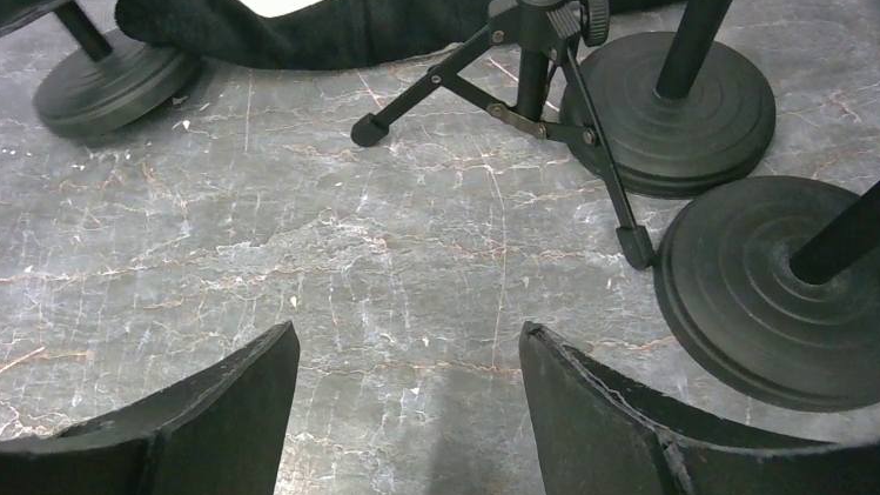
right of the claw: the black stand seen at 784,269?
yes

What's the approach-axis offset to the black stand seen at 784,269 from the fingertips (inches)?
2.2 in

